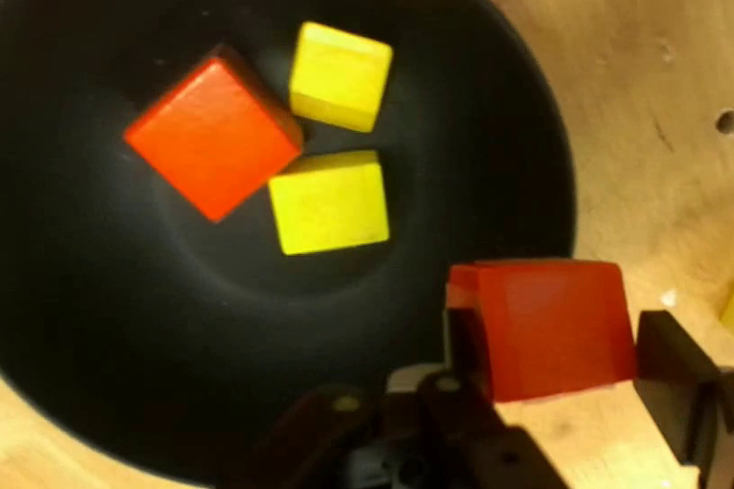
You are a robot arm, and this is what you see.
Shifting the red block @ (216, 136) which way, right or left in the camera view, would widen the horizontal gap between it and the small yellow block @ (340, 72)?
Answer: left
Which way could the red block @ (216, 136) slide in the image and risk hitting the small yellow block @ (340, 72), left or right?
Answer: right
